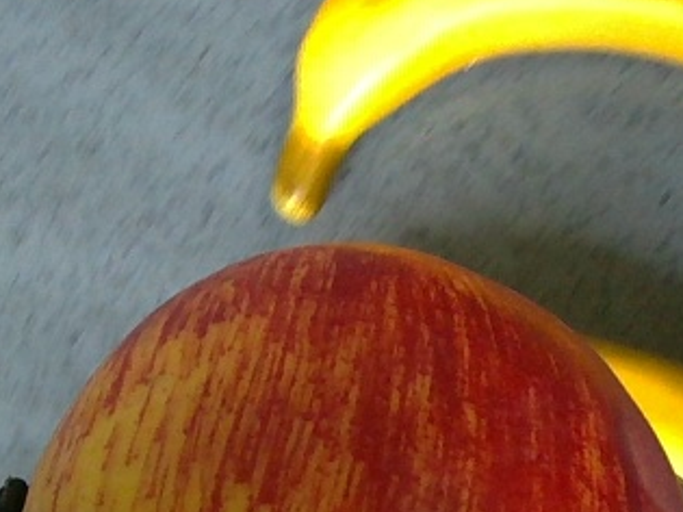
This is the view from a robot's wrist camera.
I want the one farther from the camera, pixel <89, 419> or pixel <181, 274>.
Pixel <181, 274>
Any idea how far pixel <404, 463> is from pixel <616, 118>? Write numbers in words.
Twenty-one centimetres
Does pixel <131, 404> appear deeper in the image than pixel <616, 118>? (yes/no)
No
